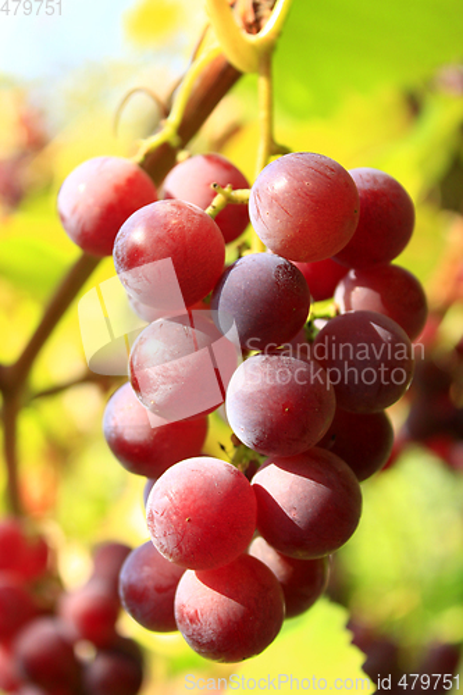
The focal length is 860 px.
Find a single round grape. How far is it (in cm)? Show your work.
Position in the image: (202, 513)
Edges: (177, 563), (225, 463)
Span in the image = sqrt((225 - 177)^2 + (563 - 463)^2) = 111 px
Physical span ≈ 2.0 cm
Distance = focal length * physical span / span in the image = 860 * 2.0 / 111 = 15.5 cm
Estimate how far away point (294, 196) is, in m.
0.152
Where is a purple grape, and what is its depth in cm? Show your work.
Position in the image: (280, 403)
Edges: (227, 398), (334, 410)
Span in the image = sqrt((334 - 227)^2 + (410 - 398)^2) = 108 px
Physical span ≈ 1.9 cm
Distance = focal length * physical span / span in the image = 860 * 1.9 / 108 = 15.1 cm
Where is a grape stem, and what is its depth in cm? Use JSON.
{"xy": [227, 199], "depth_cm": 16.6}
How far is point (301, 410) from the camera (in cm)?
15.2
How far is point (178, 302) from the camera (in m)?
0.158
